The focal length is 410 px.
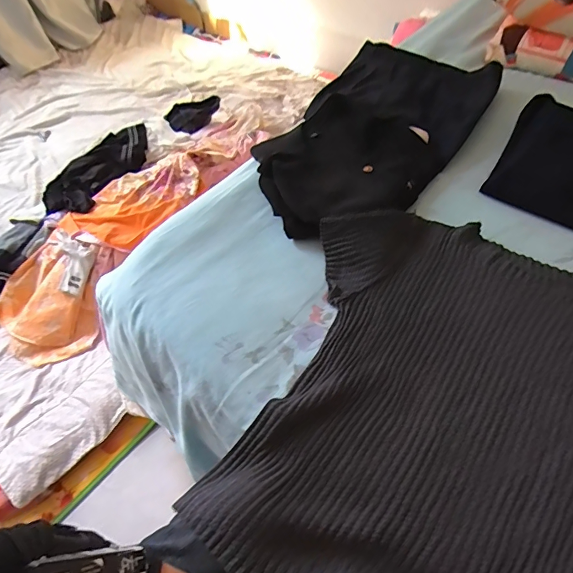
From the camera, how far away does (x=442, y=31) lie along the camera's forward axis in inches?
38.00

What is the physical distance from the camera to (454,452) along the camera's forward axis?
1.460 feet

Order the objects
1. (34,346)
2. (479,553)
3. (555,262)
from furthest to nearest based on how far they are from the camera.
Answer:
(34,346)
(555,262)
(479,553)

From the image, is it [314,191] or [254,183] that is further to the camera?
[254,183]

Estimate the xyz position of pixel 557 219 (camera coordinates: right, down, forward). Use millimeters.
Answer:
(430, -107, 654)

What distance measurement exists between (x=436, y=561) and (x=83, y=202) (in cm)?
123.1

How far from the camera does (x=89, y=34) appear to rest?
203.3cm

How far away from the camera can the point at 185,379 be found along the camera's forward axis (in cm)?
54.1

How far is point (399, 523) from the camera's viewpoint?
0.416m

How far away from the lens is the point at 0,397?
100.8 cm

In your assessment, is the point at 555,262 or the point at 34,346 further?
the point at 34,346

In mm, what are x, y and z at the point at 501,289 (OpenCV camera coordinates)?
(299, 4, 573)

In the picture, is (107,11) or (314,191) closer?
(314,191)

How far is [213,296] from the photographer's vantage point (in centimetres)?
58.0

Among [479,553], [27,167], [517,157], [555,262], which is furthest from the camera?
[27,167]

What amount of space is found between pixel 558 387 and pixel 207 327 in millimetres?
435

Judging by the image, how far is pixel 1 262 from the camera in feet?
3.842

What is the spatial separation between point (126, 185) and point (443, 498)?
3.755 ft

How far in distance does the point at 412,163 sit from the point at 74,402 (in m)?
0.923

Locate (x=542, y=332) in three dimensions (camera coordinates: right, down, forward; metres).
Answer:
(0.327, 0.059, 0.526)

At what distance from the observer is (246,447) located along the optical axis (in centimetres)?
47.2

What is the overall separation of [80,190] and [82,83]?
1.046m

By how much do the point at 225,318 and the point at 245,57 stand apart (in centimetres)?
170.9
